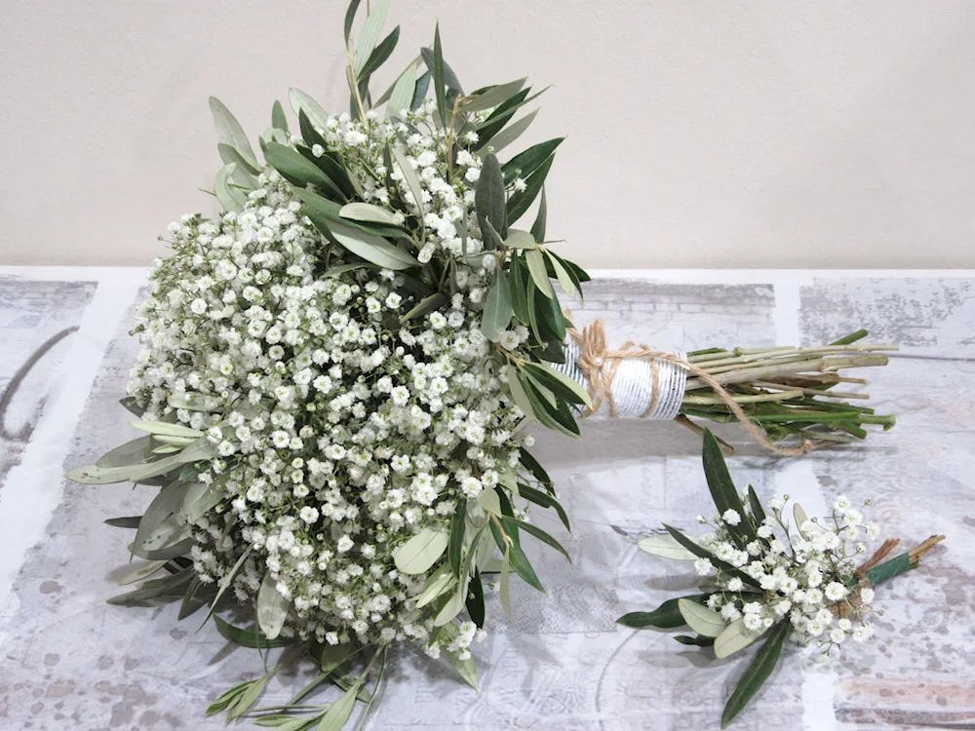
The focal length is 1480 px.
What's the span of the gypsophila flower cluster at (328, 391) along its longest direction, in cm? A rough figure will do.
22

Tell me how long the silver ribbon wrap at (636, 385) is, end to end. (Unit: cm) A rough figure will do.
7

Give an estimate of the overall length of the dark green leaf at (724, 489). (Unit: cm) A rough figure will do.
6

